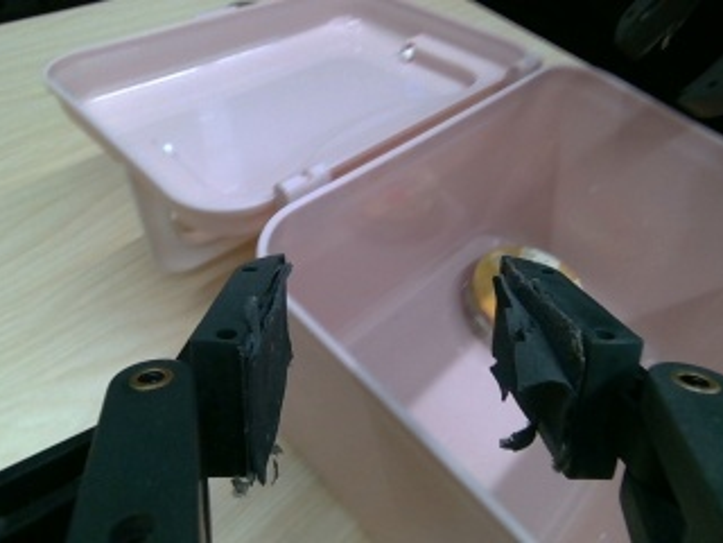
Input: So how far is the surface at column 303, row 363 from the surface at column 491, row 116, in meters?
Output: 0.150 m.
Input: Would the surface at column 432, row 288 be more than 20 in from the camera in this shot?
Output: No.
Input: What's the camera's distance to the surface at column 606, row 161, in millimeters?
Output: 271 mm.
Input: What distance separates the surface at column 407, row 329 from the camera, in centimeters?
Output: 29.1 cm.
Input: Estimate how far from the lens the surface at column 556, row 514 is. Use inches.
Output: 9.4 in.
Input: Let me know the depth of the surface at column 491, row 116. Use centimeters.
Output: 23.3 cm.
